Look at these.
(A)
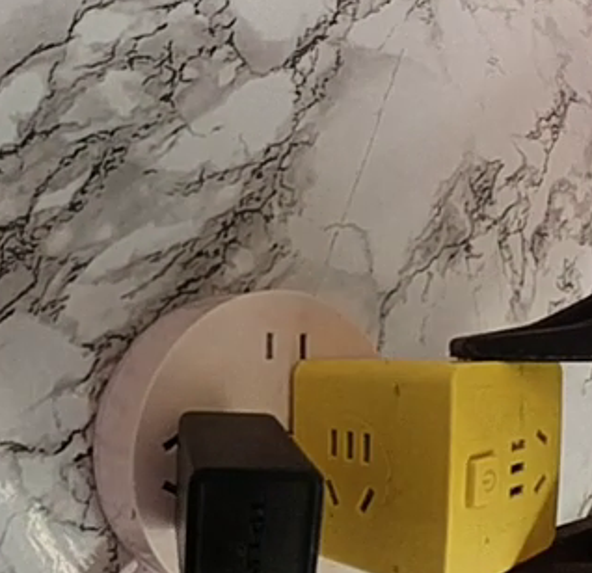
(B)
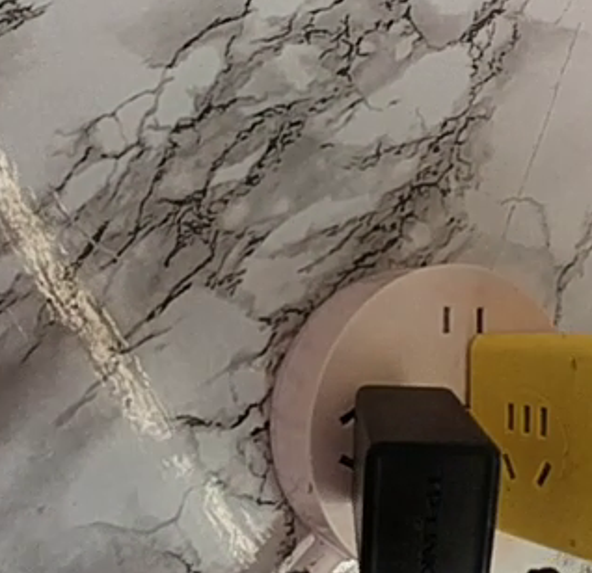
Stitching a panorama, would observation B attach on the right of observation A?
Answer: No
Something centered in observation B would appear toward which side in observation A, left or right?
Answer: Left
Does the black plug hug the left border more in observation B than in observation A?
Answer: No
